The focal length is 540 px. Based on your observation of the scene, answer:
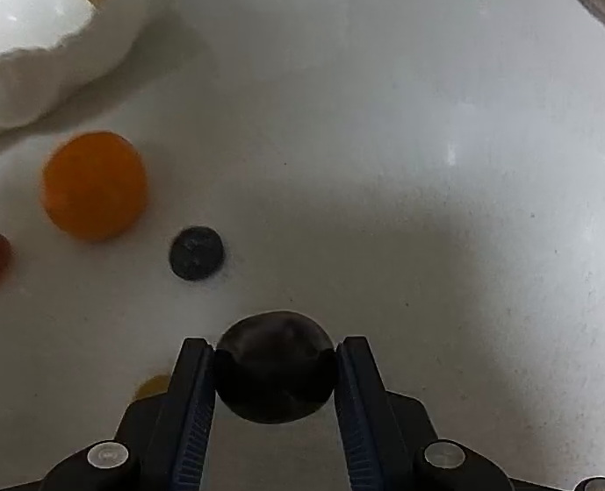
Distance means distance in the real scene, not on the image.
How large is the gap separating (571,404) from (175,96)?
233 millimetres

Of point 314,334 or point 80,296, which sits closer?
point 314,334

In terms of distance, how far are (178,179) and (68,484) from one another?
18.1 cm

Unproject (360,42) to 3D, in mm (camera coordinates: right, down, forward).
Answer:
(34, -114, 290)

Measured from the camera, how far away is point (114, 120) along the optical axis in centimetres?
26.2

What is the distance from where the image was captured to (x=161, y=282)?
207 mm

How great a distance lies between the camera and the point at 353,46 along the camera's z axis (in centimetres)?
28.8

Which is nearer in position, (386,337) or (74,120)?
(386,337)

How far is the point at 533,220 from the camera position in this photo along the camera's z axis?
21.7 centimetres

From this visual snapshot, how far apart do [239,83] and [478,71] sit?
13.0 cm

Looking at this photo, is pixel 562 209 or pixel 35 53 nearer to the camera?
pixel 35 53

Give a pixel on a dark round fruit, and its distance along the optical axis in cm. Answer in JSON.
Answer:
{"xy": [276, 368], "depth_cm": 11.2}

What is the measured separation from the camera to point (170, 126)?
0.842ft

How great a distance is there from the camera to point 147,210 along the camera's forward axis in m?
0.227

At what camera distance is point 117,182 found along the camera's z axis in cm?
20.2

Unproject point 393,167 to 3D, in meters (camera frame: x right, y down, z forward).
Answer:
(0.041, -0.034, 0.236)

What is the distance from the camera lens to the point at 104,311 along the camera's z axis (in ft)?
0.655

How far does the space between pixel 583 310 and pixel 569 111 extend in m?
0.118
